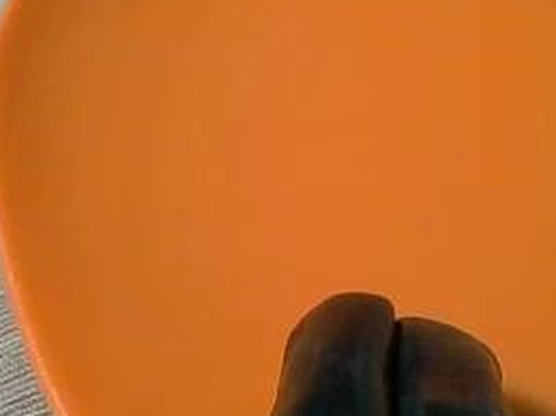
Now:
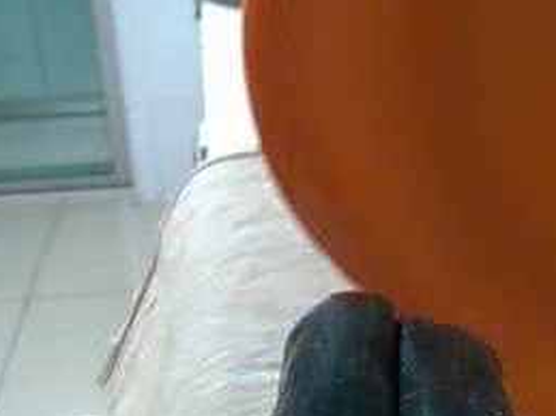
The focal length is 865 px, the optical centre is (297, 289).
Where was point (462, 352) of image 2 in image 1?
on the gripper
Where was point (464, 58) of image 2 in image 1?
out of view
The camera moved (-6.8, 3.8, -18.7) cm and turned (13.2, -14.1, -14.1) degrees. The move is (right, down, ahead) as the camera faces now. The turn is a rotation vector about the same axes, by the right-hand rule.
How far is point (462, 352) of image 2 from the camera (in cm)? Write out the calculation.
In image 1: it moves with the camera, so can't triangulate
Depth: about 8.3 cm
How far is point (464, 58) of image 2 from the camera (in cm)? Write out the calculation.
In image 1: out of view, so can't triangulate
Depth: about 17.8 cm
